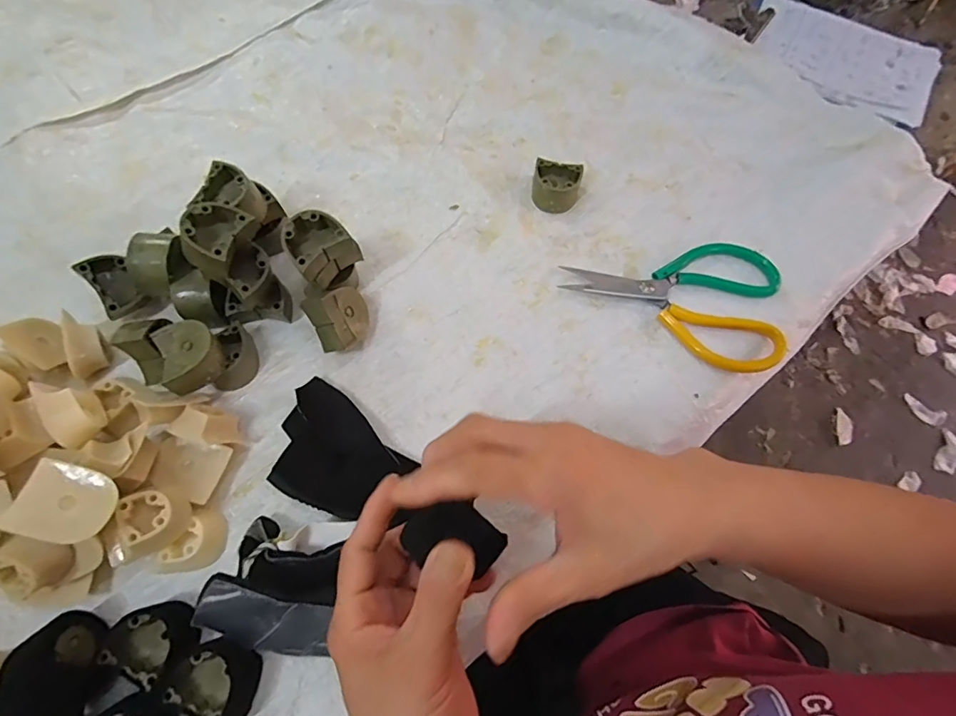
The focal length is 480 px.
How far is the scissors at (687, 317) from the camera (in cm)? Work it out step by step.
Edge pixels: (561, 266), (764, 371)
Actual size parallel to the image plane ≈ 20.2 cm
Apparent size = √((764 − 561)² + (371 − 266)²) = 229 px
Depth = focal length × actual size / apparent size = 480 × 20.2 / 229 = 42.3 cm
